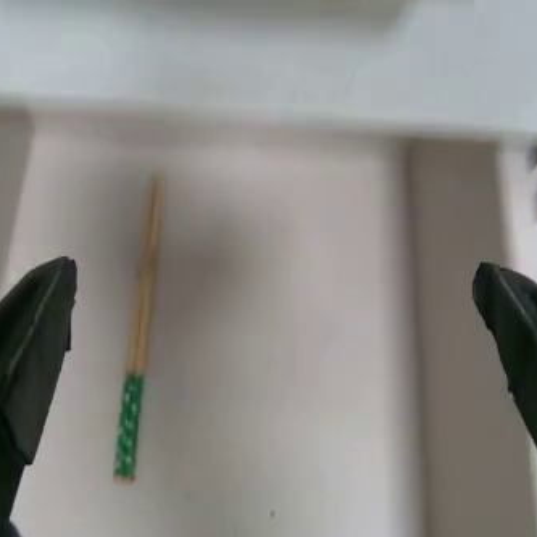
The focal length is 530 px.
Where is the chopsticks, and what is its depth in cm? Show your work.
Position in the image: (136, 358)
Edges: (123, 480), (157, 177)
Apparent size = sqrt((157 - 123)^2 + (480 - 177)^2) = 305 px
Real size ≈ 23.4 cm
Distance from the camera = focal length * real size / apparent size = 530 * 23.4 / 305 = 40.7 cm
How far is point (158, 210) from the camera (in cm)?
42.4
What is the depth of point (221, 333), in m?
0.396
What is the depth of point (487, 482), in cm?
28.6
